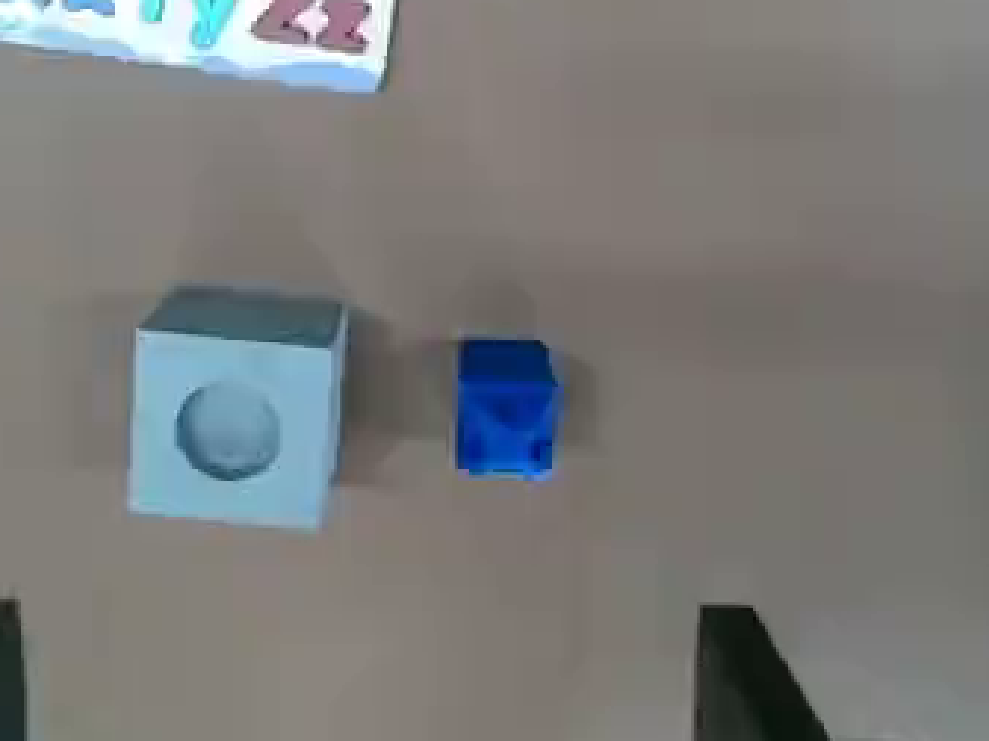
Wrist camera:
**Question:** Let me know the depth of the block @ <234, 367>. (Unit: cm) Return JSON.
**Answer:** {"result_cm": 52.5}

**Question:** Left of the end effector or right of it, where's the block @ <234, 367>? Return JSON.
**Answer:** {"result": "left"}

